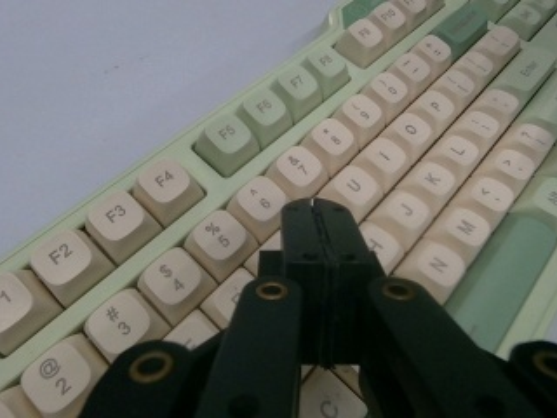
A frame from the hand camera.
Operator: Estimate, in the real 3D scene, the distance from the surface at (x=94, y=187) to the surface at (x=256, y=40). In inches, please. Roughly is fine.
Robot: 5
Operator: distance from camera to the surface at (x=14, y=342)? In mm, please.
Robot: 103
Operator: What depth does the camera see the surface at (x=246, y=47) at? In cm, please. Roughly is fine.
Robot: 22
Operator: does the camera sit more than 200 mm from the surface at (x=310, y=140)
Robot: No.
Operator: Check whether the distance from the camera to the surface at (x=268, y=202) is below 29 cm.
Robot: Yes.
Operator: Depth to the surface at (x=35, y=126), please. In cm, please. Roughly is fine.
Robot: 18
